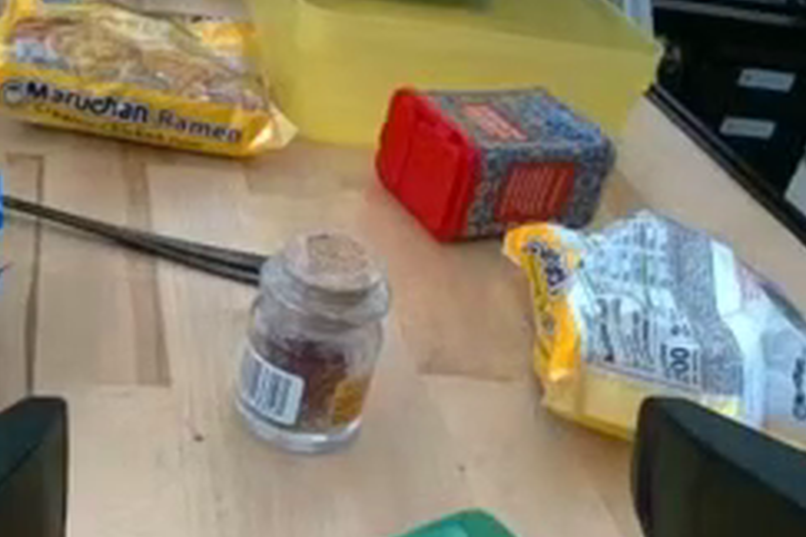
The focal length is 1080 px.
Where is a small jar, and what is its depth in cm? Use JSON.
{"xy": [310, 353], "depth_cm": 31.2}
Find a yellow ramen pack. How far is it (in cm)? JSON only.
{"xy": [665, 323], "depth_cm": 35.0}
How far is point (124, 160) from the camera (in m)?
0.47
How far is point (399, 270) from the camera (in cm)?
43.1
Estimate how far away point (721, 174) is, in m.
0.57
